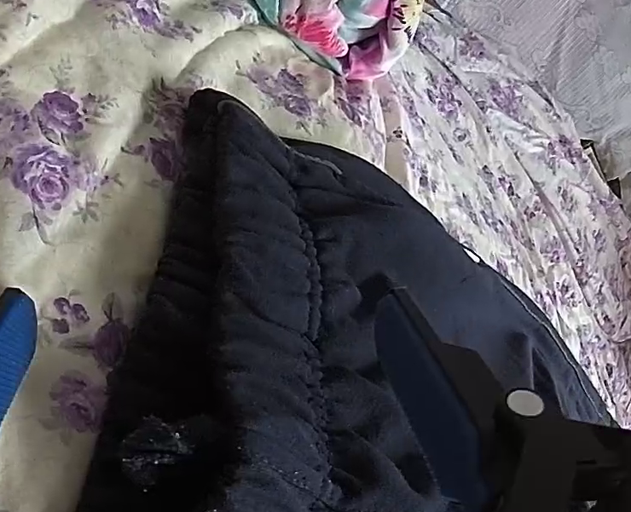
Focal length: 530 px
What's the z-distance of the dark navy elastic-waist pants at pixel [294, 371] from the camera?
[A] 152 mm
[B] 239 mm
-> A
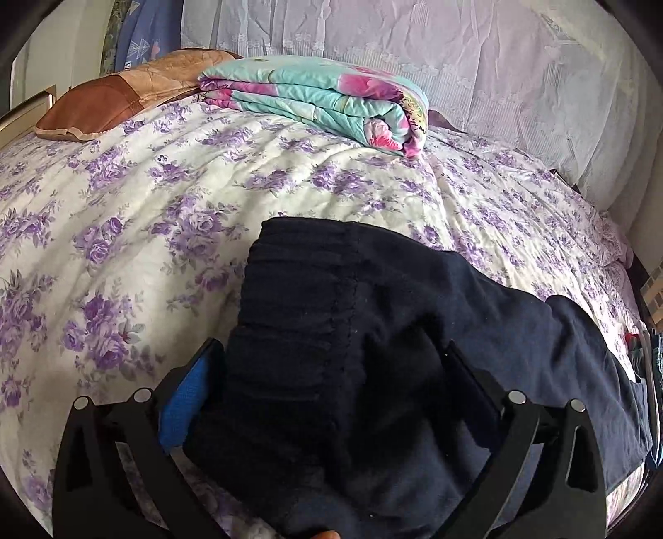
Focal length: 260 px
What's the z-distance of the dark navy pants at pixel [373, 332] from the camera?
[A] 135 mm
[B] 89 mm
-> B
